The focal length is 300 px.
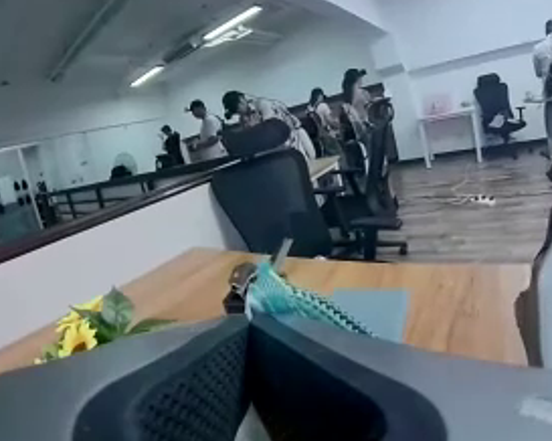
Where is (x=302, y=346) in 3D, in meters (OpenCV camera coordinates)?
(0.008, 0.037, 0.089)

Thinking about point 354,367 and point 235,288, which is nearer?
point 354,367

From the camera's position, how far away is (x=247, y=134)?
49.17 inches

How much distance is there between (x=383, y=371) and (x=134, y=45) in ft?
18.994

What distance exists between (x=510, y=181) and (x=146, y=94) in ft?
18.300

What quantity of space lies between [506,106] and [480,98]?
384 millimetres

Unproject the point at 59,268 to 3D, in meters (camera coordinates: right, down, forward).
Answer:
(-0.589, 0.151, 0.736)

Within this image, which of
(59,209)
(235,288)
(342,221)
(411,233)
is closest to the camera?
(235,288)

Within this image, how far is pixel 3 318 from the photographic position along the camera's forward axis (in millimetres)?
609

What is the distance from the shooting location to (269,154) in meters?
1.377

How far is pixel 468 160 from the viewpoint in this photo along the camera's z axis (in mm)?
4050

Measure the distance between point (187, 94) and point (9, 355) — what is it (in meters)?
5.115

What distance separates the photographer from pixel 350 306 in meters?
0.588

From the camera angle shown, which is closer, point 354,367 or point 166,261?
point 354,367

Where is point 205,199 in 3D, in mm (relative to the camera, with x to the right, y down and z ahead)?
(-275, -79, 1166)

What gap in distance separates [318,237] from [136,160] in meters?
4.312

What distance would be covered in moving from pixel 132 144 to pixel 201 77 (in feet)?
5.606

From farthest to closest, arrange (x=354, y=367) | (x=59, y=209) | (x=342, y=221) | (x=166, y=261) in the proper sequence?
(x=59, y=209) → (x=342, y=221) → (x=166, y=261) → (x=354, y=367)

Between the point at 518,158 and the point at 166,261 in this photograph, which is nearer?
the point at 166,261

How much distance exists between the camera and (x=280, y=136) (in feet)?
4.377

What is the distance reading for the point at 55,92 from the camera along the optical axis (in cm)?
420.7

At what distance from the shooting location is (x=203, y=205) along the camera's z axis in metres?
1.161

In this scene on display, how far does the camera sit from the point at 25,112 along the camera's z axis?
3.873 metres
